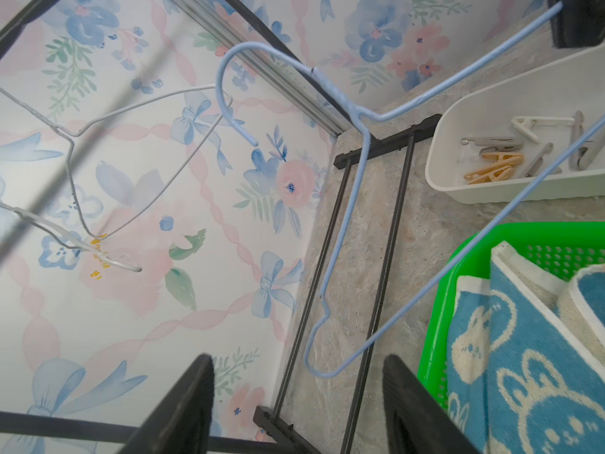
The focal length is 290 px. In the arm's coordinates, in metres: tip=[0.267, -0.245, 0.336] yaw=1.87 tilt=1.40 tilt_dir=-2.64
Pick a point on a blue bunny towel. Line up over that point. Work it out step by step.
Blue bunny towel: at (537, 398)
Where the gripper would land: (537, 443)
Offset right in the image ≈ 0.011 m
Offset up in the image ≈ 0.021 m
Image right, in the arm's axes = (cos(yaw), sin(yaw)) = (cos(1.87), sin(1.87)) = (-0.295, 0.956)
Image up, in the arm's axes = (-sin(yaw), cos(yaw)) = (-0.956, -0.295)
Move = offset right · image right + offset up · image up = 0.011 · (-0.295, 0.956) + 0.021 · (-0.956, -0.295) = (-0.023, 0.004) m
New position = tip + move = (0.267, -0.245) + (-0.023, 0.004) = (0.244, -0.241) m
Distance to move = √((-0.023)² + 0.004²) = 0.023 m
Lined up before the move (within 0.02 m)? 0.023 ≥ 0.02, so no
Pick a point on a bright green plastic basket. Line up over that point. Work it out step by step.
Bright green plastic basket: at (566, 247)
Where the gripper would land: (537, 443)
Offset right in the image ≈ 0.073 m
Offset up in the image ≈ 0.126 m
Image right, in the arm's axes = (cos(yaw), sin(yaw)) = (cos(1.87), sin(1.87)) = (-0.295, 0.956)
Image up, in the arm's axes = (-sin(yaw), cos(yaw)) = (-0.956, -0.295)
Move = offset right · image right + offset up · image up = 0.073 · (-0.295, 0.956) + 0.126 · (-0.956, -0.295) = (-0.142, 0.033) m
New position = tip + move = (0.267, -0.245) + (-0.142, 0.033) = (0.125, -0.212) m
Distance to move = √((-0.142)² + 0.033²) = 0.146 m
Lined up before the move (within 0.02 m)? 0.146 ≥ 0.02, so no
